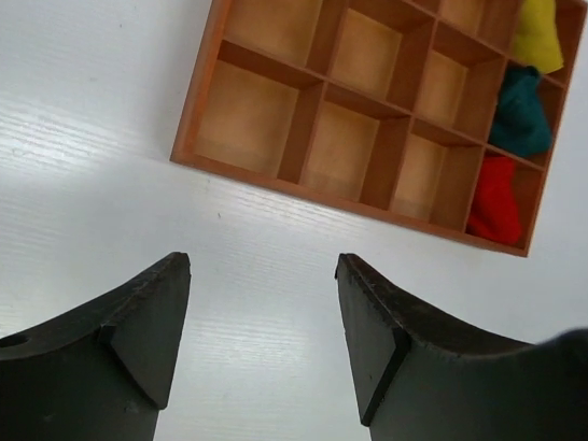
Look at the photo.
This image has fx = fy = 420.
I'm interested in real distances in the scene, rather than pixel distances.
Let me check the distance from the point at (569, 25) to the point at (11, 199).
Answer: Straight line: 52.1 cm.
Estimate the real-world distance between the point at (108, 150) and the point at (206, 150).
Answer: Around 7.1 cm.
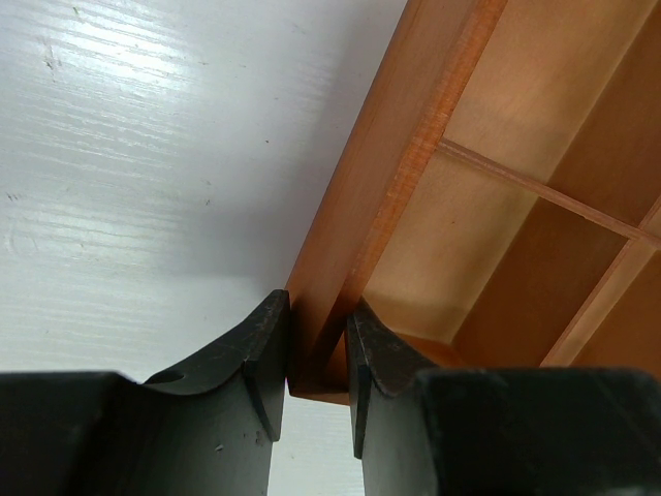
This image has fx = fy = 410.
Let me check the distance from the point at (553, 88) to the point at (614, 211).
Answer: Straight line: 5.1 cm.
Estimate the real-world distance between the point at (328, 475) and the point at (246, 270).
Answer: Around 13.8 cm.
